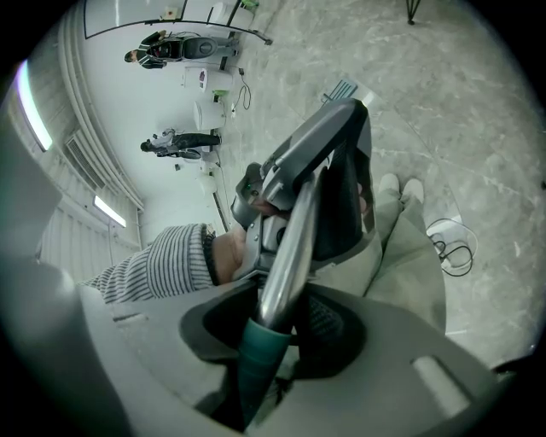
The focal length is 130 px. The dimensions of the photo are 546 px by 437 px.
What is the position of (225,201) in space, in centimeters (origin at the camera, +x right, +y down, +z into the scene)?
(-124.6, -40.6, 323.2)

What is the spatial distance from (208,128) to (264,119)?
1423mm

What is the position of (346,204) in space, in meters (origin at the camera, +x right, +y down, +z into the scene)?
(0.051, -0.009, 0.082)

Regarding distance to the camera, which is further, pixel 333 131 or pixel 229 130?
pixel 229 130

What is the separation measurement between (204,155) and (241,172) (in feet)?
5.130

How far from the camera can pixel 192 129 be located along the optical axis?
229.9 centimetres

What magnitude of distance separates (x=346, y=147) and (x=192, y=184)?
14.868ft

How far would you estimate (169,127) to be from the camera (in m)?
1.969

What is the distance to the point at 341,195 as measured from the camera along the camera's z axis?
85 millimetres

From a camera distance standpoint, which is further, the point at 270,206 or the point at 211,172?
the point at 211,172

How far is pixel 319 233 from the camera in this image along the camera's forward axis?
97 millimetres

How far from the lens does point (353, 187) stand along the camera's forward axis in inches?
3.08

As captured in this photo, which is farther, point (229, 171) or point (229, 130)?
point (229, 171)

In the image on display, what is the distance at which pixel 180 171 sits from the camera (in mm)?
3133

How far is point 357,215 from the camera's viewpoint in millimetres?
77

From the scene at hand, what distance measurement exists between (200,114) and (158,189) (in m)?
2.894

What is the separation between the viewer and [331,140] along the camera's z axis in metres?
0.074
